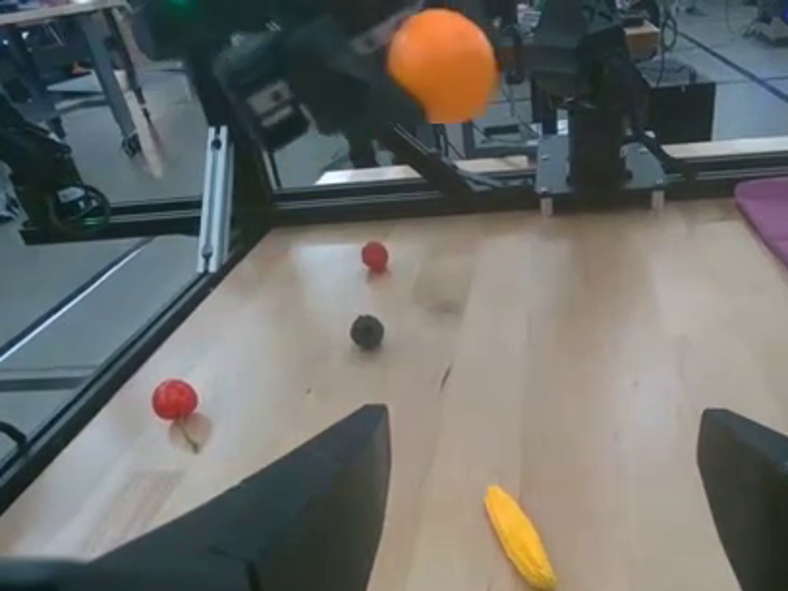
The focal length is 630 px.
Which way must you shift to be aligned with the orange at (441,55): left or right? Answer: left
From the gripper's perspective, how far above or below its aim is the orange at (441,55), in centimetres? Leave out the unit. Positive means up. Answer: 8.0
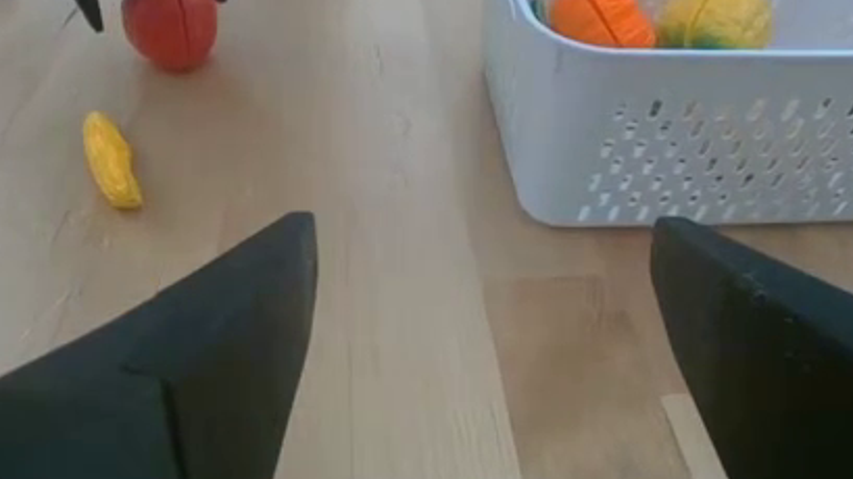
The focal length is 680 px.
Which way must you shift to be aligned with the yellowish fruit at (716,15): left or right? Answer: right
From the gripper's perspective, how far above or below its aim is the yellowish fruit at (716,15), in centimetres? Leave out the unit. Positive means up. Answer: 0.4
